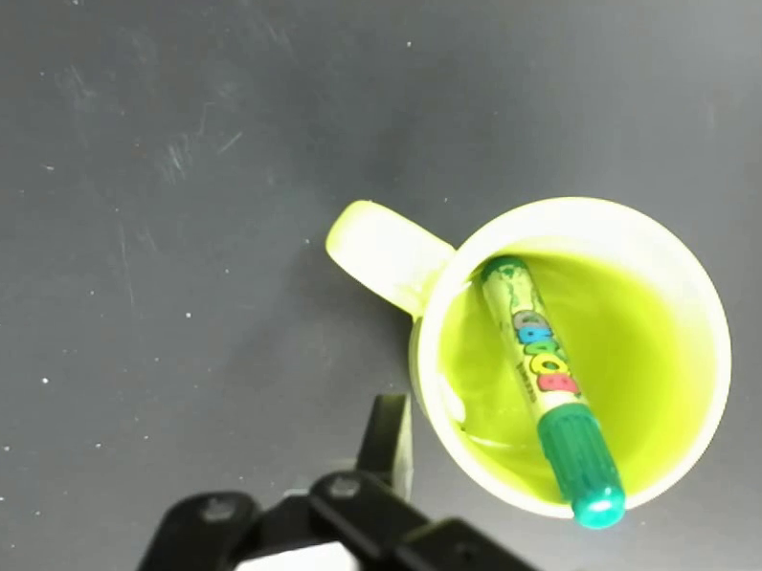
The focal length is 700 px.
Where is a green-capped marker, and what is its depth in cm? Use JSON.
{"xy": [568, 427], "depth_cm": 19.1}
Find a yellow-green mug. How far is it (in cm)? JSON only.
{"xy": [657, 403], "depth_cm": 21.6}
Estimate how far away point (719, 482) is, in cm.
29.5
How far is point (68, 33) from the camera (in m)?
0.264
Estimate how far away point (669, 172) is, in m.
0.295
